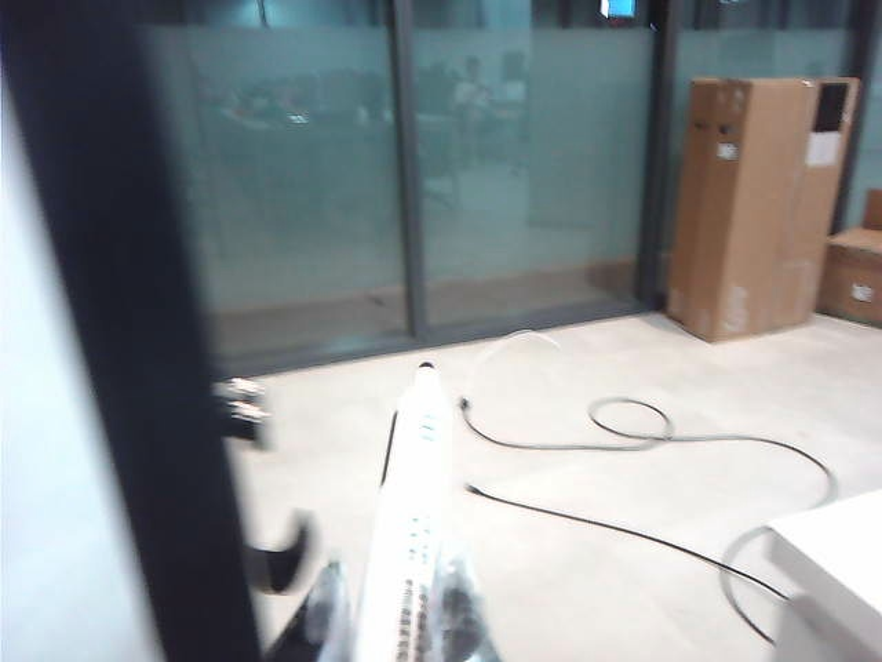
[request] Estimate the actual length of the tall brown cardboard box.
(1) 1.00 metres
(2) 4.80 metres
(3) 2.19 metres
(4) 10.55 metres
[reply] 1
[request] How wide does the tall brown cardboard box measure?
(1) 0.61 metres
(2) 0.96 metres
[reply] 1
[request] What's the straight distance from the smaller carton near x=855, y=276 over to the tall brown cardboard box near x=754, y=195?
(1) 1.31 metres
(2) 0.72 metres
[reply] 2
